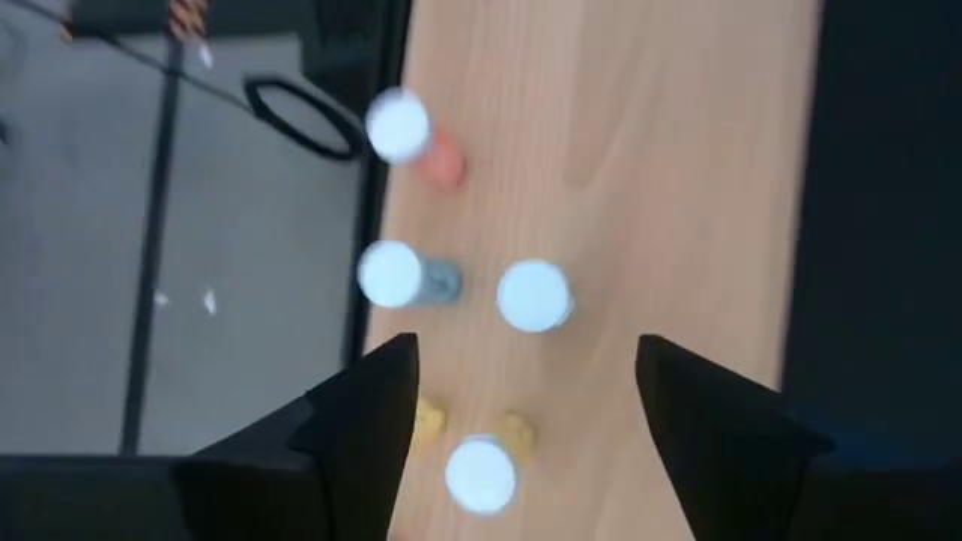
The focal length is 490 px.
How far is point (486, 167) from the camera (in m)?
0.252
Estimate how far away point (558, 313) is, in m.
0.178
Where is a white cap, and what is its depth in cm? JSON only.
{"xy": [478, 472], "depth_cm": 18.0}
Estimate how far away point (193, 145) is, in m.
1.431
